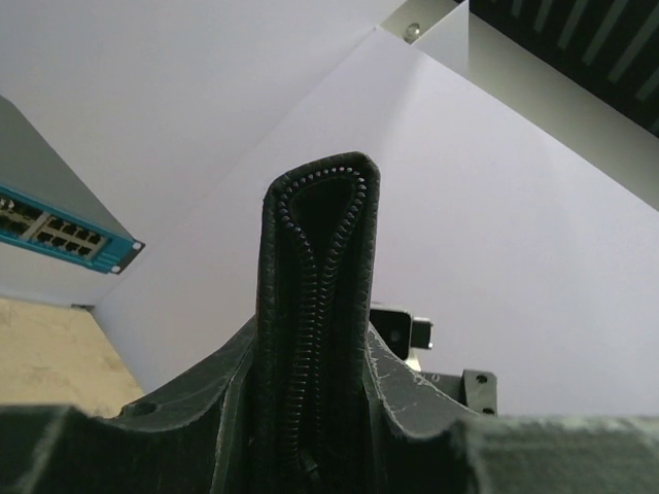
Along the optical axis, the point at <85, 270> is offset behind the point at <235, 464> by 822 mm.
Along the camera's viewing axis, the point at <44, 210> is 348 mm out.
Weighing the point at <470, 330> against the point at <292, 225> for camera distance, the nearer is the point at <292, 225>.
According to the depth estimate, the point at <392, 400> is 78 mm from the camera.
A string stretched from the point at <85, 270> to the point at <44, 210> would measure 627 mm.
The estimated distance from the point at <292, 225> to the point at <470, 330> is 763 mm.
